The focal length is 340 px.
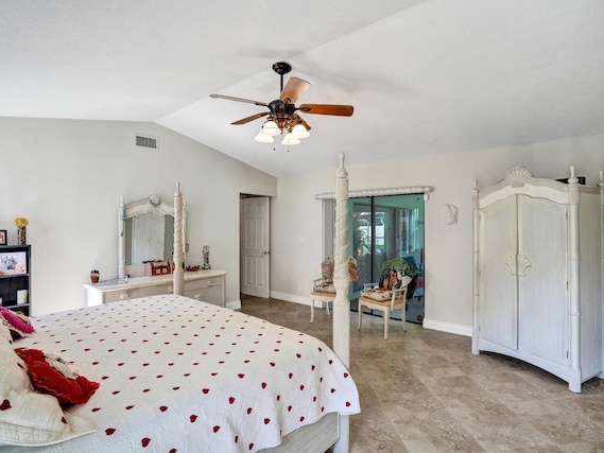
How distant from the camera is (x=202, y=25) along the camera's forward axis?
6.49 ft

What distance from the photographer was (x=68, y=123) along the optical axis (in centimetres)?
394

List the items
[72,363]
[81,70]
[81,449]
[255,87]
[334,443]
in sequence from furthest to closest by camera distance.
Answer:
[255,87] → [81,70] → [334,443] → [72,363] → [81,449]

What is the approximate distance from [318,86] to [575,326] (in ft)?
9.97

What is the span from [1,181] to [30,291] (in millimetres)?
1170

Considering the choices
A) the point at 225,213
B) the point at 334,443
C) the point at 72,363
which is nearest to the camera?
the point at 72,363

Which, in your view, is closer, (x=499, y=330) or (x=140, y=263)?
(x=499, y=330)

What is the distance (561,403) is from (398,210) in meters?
2.93

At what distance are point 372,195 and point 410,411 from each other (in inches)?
123

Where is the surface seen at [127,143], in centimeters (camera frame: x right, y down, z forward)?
(-226, -108, 443)

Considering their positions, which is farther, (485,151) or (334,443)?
(485,151)

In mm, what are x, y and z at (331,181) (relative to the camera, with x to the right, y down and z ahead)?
(487, -724, 5447)

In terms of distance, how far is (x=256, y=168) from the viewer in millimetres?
5939

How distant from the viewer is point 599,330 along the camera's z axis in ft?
9.71

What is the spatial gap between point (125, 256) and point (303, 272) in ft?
9.13

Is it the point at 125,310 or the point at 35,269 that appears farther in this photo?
the point at 35,269

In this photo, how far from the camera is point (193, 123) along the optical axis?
14.7ft

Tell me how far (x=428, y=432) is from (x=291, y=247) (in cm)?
410

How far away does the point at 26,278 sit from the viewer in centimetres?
346

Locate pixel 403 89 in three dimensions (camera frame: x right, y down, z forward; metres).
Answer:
(0.92, -1.23, 2.99)

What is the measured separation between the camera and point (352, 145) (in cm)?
447

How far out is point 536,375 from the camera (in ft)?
10.1

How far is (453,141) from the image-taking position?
12.8ft
